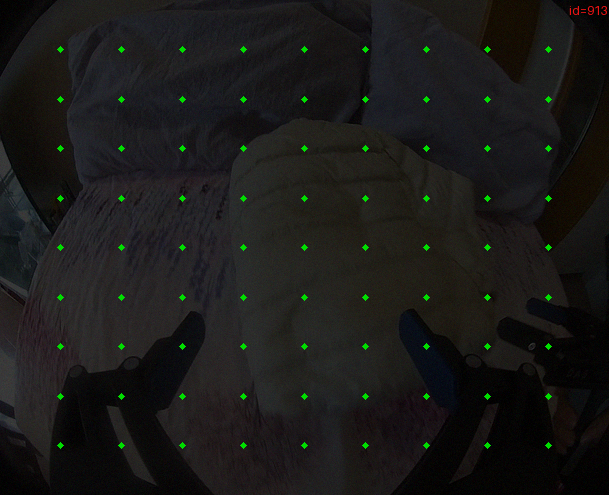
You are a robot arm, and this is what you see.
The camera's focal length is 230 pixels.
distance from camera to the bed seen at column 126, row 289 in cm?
22.0 cm.
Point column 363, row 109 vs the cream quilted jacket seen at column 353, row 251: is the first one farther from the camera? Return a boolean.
True
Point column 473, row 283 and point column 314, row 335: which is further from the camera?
Point column 473, row 283.
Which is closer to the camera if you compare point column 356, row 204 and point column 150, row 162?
Point column 356, row 204.
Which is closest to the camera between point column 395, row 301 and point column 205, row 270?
Point column 395, row 301.
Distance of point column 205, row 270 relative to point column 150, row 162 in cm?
22.9 cm.
